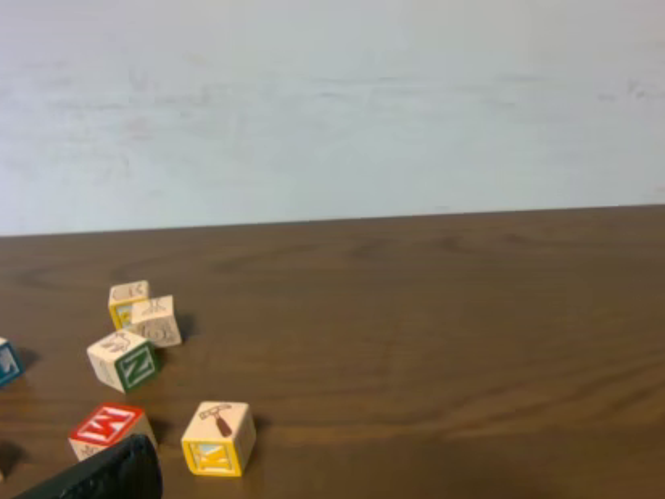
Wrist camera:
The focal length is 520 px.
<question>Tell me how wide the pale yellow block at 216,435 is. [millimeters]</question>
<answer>Edge to edge, the pale yellow block at 216,435 spans 42 millimeters.</answer>
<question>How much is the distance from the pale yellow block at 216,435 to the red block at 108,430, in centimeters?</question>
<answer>A straight line from the pale yellow block at 216,435 to the red block at 108,430 would be 6 centimeters long.</answer>
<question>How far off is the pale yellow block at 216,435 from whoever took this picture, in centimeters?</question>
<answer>The camera is separated from the pale yellow block at 216,435 by 29 centimeters.</answer>
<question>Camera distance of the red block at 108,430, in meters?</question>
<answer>The estimated depth of the red block at 108,430 from the camera is 0.29 meters.</answer>
